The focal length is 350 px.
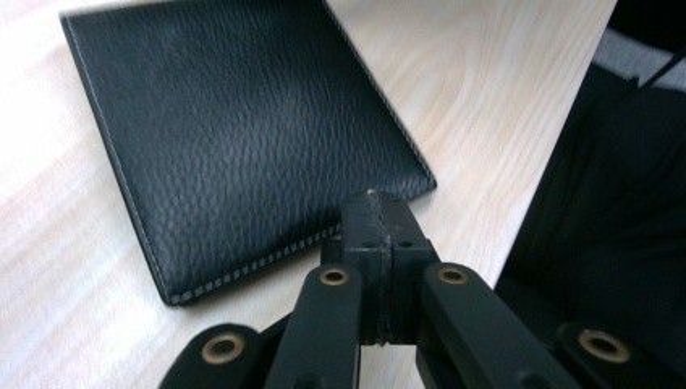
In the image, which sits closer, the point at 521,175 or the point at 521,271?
the point at 521,175

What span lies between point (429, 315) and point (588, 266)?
0.203 meters

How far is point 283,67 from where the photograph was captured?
0.131m

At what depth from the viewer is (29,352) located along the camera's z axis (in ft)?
0.325

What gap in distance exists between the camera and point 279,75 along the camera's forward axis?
0.129m

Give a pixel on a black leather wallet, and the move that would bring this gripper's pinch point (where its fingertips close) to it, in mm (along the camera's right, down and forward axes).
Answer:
(235,130), offset (-46, -29, 5)

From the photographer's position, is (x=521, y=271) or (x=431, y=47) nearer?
(x=431, y=47)

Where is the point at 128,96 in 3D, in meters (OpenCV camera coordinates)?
(-0.071, -0.033, 0.116)

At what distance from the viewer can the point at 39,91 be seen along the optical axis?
0.429 ft

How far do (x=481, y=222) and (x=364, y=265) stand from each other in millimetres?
78

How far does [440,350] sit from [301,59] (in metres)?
0.111

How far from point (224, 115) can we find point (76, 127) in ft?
0.188

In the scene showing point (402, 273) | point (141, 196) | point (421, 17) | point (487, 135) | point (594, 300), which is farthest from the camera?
point (594, 300)

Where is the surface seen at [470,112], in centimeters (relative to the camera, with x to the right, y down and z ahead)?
(5.7, -3.7, 15.6)

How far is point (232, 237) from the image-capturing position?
0.353 feet

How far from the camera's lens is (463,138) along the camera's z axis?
0.493 feet

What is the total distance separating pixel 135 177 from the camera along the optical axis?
0.107 metres

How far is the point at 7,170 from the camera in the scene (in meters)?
0.118
